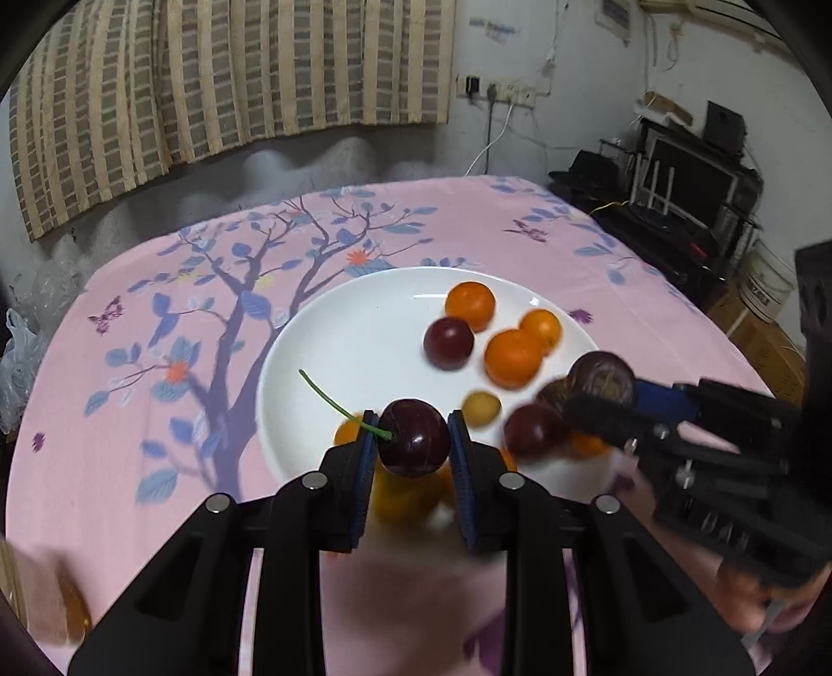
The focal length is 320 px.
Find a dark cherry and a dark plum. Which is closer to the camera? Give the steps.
Dark cherry: at (415, 438), depth: about 10.4 cm
Dark plum: at (449, 343), depth: about 23.0 cm
Depths: 10.4 < 23.0
Closer to the camera: dark cherry
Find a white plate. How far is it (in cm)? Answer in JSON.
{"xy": [333, 364], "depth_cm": 24.1}
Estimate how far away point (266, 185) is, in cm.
80.5
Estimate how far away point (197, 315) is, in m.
0.282
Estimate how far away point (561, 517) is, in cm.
6.3
